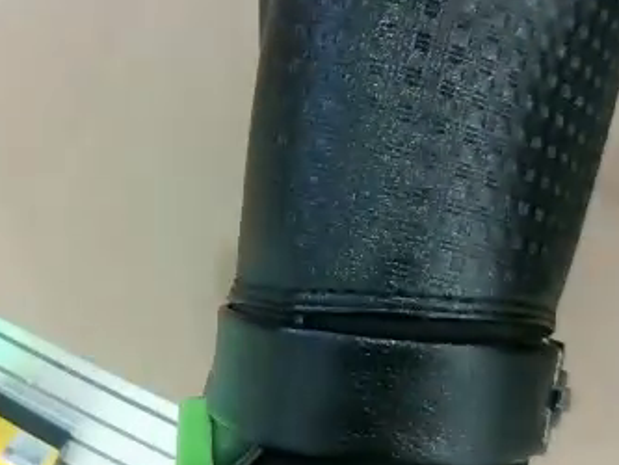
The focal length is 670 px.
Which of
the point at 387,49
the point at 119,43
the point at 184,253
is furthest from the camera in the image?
the point at 184,253

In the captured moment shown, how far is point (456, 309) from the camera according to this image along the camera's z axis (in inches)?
3.78

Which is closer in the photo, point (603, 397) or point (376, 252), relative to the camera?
point (376, 252)

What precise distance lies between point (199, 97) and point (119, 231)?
6.0cm

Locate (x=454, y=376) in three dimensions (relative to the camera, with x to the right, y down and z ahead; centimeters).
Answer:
(2.1, 2.0, 9.5)

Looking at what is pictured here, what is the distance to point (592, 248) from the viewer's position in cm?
21.4

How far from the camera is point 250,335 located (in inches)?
4.06

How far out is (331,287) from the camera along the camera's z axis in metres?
0.098

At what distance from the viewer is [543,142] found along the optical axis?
0.317 ft

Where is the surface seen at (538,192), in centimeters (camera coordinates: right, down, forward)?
(3.5, -0.6, 9.8)

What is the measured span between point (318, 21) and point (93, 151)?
0.158 meters

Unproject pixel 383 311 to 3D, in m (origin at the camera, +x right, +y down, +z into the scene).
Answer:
(0.011, 0.011, 0.096)

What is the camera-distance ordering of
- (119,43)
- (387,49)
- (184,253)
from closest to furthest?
(387,49)
(119,43)
(184,253)

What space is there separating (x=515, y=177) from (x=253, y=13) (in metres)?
0.137

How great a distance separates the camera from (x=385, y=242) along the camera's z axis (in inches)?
3.76

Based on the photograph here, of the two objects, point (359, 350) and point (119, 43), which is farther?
point (119, 43)

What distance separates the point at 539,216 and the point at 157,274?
6.85 inches

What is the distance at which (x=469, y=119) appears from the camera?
9.2 centimetres

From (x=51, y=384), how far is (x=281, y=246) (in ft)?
1.349

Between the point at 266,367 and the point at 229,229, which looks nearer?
the point at 266,367

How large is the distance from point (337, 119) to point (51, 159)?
0.174m

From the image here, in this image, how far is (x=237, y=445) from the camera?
0.113 m

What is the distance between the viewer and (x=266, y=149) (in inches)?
4.12
